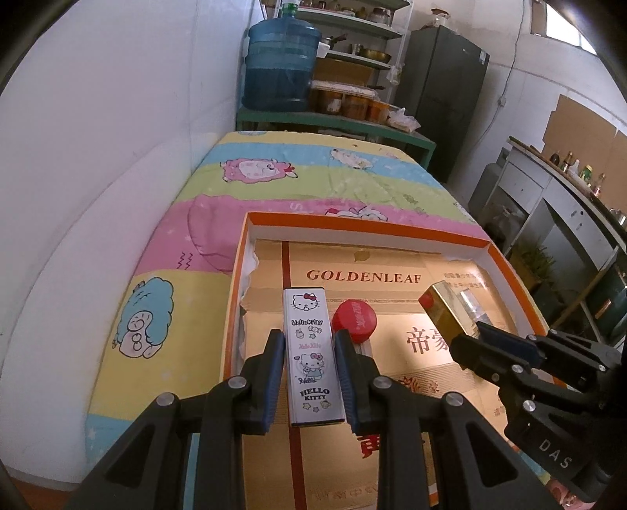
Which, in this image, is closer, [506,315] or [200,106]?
[506,315]

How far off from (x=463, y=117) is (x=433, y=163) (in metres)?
0.550

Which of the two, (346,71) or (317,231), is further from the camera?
(346,71)

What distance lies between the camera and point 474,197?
4.719 feet

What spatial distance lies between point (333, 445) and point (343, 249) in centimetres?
17.2

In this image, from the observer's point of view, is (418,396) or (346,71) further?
(346,71)

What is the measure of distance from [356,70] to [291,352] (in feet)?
3.556

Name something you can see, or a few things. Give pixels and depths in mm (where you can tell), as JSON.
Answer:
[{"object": "blue water jug", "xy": [280, 65]}, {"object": "orange-rimmed tray", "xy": [368, 223], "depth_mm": 223}, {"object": "striped cartoon cloth", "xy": [314, 173], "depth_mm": 360}, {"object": "silver Hello Kitty box", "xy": [310, 351], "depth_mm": 116}, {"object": "red bottle cap", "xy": [355, 320], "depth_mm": 157}, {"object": "white wall", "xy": [118, 157]}]

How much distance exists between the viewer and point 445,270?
239 millimetres

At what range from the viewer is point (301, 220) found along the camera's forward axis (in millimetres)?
214

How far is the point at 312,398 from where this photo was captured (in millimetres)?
101

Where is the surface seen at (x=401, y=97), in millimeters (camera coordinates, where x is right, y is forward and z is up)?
(768, 1520, 1489)

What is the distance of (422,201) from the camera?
0.362 metres

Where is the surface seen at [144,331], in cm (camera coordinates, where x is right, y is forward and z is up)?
(-12.2, 14.3, -4.2)

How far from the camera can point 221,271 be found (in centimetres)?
19.5

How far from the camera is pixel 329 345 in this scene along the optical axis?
12.0 centimetres

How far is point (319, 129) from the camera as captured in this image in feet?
2.634

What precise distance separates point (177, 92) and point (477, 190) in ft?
6.137
